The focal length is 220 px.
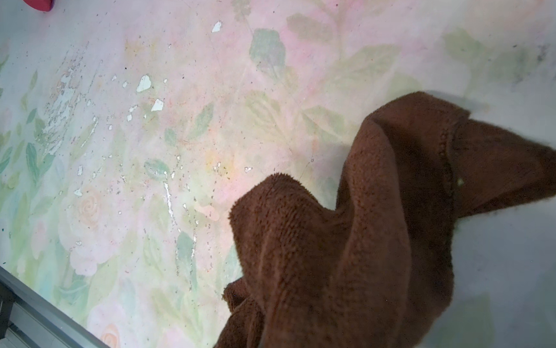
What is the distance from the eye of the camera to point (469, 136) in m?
0.12

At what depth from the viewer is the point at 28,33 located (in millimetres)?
381

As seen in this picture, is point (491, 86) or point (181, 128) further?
point (181, 128)

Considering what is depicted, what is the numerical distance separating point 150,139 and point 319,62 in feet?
0.60

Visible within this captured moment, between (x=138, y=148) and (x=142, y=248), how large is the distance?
97 mm

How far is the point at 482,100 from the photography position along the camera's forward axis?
12.8 cm

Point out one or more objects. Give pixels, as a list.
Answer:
- brown cloth (362, 233)

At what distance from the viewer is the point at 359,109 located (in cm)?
15.5

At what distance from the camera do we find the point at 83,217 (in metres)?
0.26

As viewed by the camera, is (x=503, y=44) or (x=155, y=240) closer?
(x=503, y=44)

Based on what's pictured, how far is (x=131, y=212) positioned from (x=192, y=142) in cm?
9.7

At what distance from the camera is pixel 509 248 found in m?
0.11

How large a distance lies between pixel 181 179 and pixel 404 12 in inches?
8.67

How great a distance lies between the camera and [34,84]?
1.142ft

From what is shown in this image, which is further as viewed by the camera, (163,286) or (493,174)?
(163,286)

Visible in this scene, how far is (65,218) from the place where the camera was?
0.894ft

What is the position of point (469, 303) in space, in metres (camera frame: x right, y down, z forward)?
(0.108, 0.068, 0.116)

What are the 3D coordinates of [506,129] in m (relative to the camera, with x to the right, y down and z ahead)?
(0.132, -0.024, 0.121)
